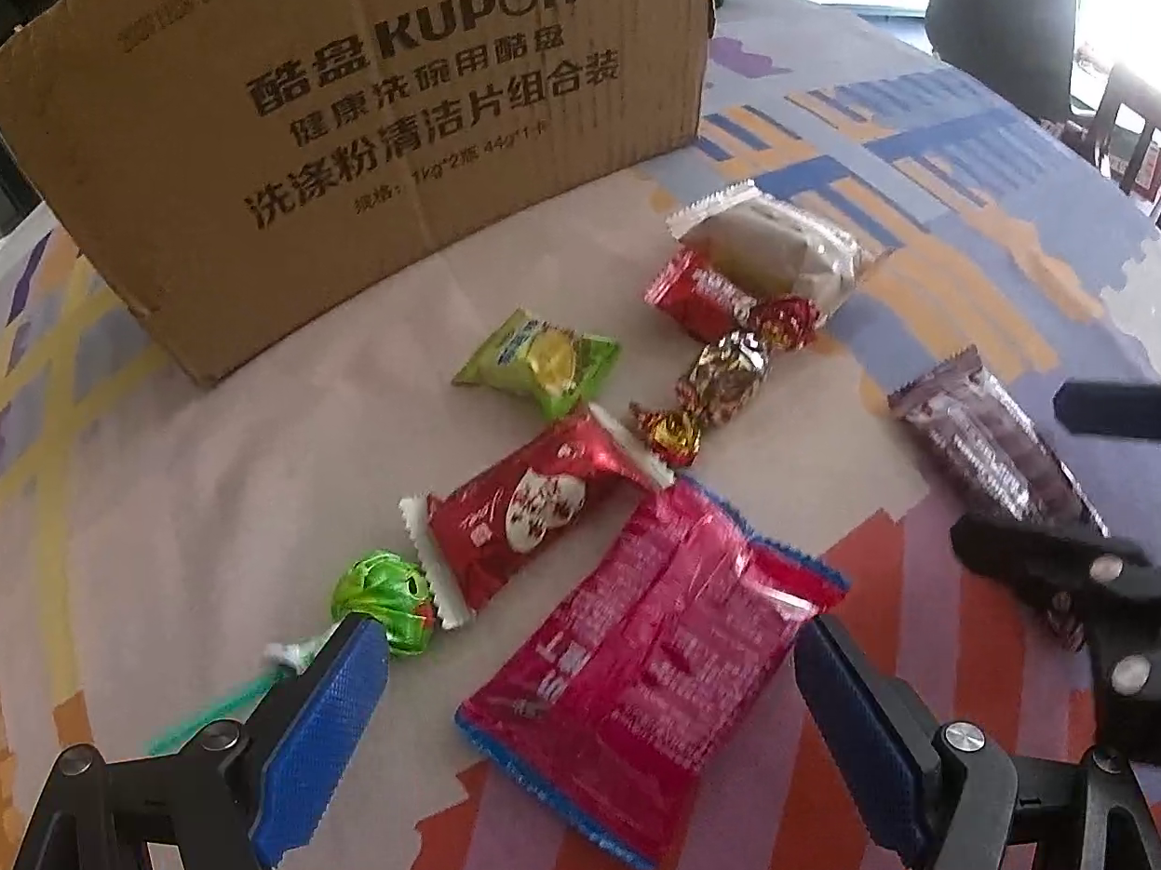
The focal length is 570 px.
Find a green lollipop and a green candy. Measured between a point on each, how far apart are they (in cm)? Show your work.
Green lollipop: at (384, 592), depth ≈ 11.9 cm
Green candy: at (543, 364), depth ≈ 15.2 cm
Gap in the image plane ≈ 6.4 cm
Depth gap = 15.2 - 11.9 = 3.3 cm
Total distance = sqrt(gap in the image plane^2 + depth gap^2) = sqrt(6.4^2 + 3.3^2) = 7.2 cm
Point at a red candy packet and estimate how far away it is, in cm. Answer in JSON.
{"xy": [524, 513], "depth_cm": 12.8}
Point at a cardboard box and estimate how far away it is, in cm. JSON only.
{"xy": [375, 103], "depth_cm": 13.5}
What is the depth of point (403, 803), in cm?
11.5
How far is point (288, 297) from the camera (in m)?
0.171
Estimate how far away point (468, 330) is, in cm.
17.9
